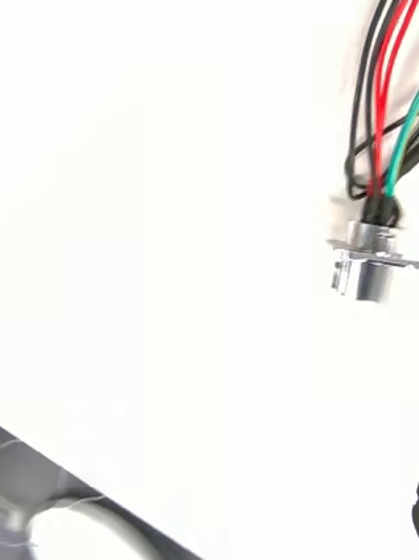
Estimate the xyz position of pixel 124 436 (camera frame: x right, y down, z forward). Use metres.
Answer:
(-0.055, 0.100, 0.343)

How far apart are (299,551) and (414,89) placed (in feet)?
0.904

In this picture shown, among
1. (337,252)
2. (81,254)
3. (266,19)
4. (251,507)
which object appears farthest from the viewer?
(251,507)

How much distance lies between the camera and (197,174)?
24.0cm

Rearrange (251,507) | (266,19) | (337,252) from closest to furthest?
1. (266,19)
2. (337,252)
3. (251,507)

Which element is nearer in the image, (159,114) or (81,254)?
(159,114)

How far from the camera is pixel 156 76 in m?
0.225

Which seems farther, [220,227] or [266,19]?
[220,227]

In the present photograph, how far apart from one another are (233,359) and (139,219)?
9.0 centimetres

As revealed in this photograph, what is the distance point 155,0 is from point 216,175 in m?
0.080

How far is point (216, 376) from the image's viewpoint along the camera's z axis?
0.958 feet

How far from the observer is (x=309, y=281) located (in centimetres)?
24.4

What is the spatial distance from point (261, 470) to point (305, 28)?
9.40 inches

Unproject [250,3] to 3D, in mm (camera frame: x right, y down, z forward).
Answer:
(16, -111, 198)

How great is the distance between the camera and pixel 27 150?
27.0cm

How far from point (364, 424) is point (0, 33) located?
0.876 feet

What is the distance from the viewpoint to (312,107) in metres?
0.208

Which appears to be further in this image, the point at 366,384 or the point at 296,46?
the point at 366,384

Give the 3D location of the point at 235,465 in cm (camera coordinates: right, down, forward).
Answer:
(1.5, 10.9, 31.7)

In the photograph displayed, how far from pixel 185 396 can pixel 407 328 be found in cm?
13.3

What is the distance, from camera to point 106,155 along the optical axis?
25.4 cm

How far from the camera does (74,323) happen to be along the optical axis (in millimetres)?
314

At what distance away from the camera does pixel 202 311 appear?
10.84 inches
